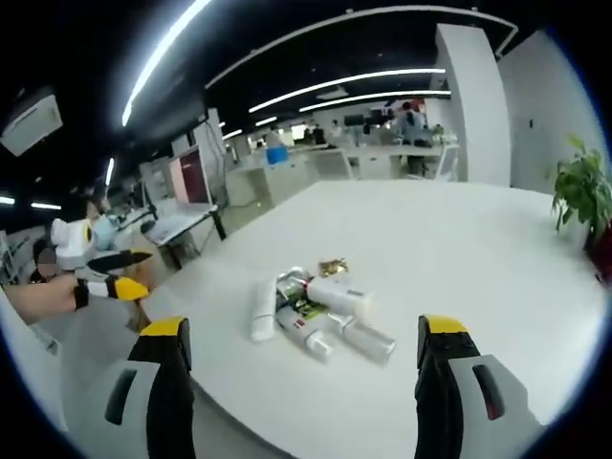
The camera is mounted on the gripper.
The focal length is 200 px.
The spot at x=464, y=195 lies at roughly 26.7 in from the camera.
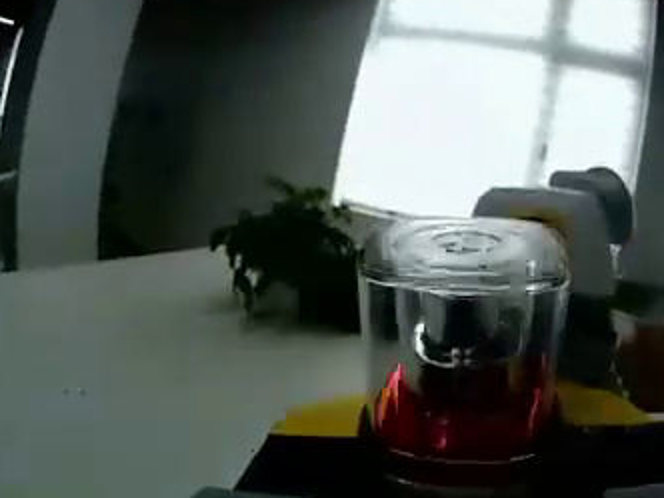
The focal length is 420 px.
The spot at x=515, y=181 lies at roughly 88.3 in from the camera.
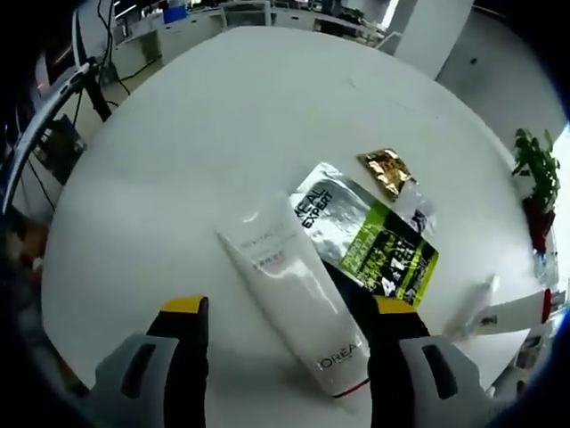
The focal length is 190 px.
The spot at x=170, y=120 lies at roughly 7.8 in from the camera.
